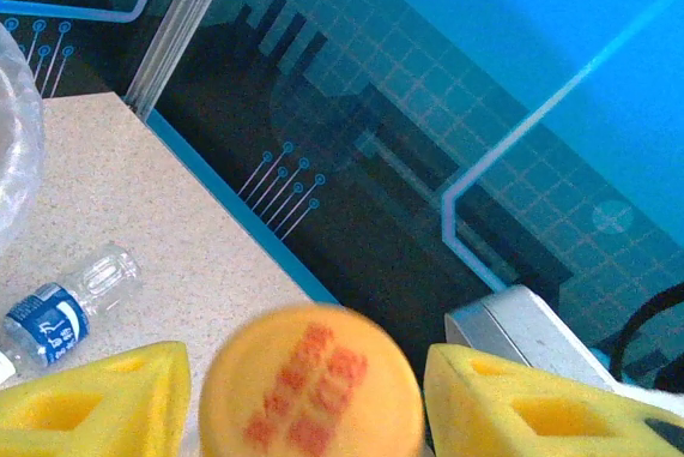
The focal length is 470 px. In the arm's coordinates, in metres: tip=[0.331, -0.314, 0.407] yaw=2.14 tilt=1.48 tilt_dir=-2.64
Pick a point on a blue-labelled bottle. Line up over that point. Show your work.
Blue-labelled bottle: pixel (62, 322)
Going straight down, the gripper lands: below the picture
Offset right in the picture: about -0.044 m
Offset up in the picture: about 0.223 m
Picture right, in the arm's axes = (cos(yaw), sin(yaw)) = (cos(2.14), sin(2.14)) = (-0.539, 0.842)
Picture up, in the arm's axes = (-sin(yaw), cos(yaw)) = (-0.842, -0.539)
Move = offset right * picture right + offset up * picture up = -0.044 * (-0.539, 0.842) + 0.223 * (-0.842, -0.539) = (-0.164, -0.157) m
Goal = tip + move = (0.331, -0.314) + (-0.164, -0.157) = (0.167, -0.471) m
Length of the move = sqrt((-0.164)^2 + (-0.157)^2) = 0.227 m
Lined up to begin with (within 0.02 m)? 0.227 >= 0.02, so no
